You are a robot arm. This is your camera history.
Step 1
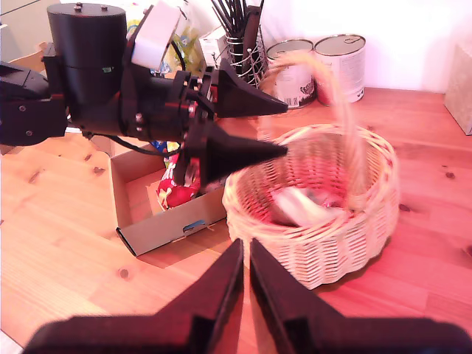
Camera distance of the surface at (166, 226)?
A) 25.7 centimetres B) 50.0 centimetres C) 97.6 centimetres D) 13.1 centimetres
B) 50.0 centimetres
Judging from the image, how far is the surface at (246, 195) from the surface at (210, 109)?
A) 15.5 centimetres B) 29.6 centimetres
A) 15.5 centimetres
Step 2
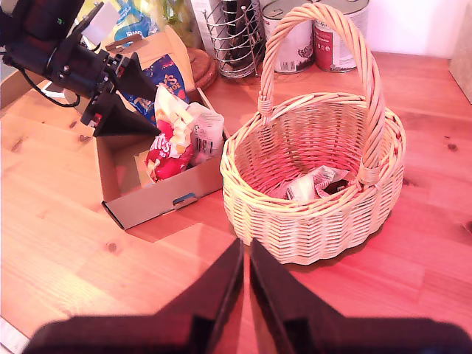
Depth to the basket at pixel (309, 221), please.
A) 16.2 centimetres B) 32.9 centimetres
B) 32.9 centimetres
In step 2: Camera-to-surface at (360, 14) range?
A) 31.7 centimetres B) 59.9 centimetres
B) 59.9 centimetres
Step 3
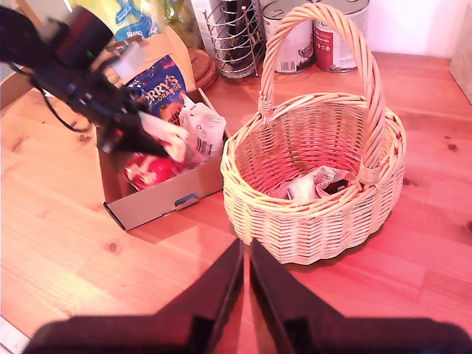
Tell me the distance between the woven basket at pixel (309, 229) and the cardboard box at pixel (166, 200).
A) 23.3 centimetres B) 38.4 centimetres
A) 23.3 centimetres
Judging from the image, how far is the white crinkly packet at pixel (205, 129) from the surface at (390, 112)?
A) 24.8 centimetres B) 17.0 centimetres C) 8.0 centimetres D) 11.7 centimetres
A) 24.8 centimetres
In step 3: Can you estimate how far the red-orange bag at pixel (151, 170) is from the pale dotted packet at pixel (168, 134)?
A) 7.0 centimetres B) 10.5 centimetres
A) 7.0 centimetres
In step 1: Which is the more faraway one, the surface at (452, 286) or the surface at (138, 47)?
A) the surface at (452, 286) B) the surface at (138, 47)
A) the surface at (452, 286)
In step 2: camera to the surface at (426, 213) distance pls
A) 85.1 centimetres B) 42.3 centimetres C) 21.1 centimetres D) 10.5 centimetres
B) 42.3 centimetres
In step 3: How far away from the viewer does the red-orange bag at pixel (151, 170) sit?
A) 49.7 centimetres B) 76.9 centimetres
A) 49.7 centimetres
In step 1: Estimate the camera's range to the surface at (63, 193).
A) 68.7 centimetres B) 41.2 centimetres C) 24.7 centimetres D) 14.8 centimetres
A) 68.7 centimetres
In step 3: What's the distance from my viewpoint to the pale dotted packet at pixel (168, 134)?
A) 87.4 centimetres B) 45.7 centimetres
B) 45.7 centimetres
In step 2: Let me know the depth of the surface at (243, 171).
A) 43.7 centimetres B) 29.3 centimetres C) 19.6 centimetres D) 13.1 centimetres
A) 43.7 centimetres
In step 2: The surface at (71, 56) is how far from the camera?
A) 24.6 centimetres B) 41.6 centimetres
B) 41.6 centimetres
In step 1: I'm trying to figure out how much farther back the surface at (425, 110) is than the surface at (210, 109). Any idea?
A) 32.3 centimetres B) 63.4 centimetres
A) 32.3 centimetres
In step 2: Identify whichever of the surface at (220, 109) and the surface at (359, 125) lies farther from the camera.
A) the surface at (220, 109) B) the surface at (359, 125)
A) the surface at (220, 109)
